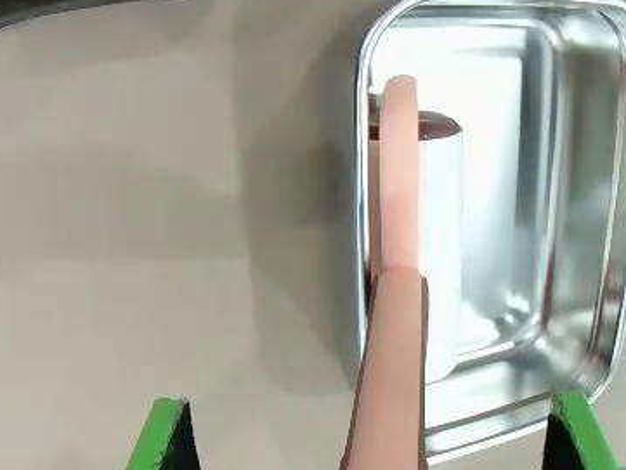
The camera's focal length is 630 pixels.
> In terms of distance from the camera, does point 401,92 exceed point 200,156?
No
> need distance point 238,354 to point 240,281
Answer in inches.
I'd say 1.4 in.
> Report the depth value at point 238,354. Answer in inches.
10.6 in from the camera.
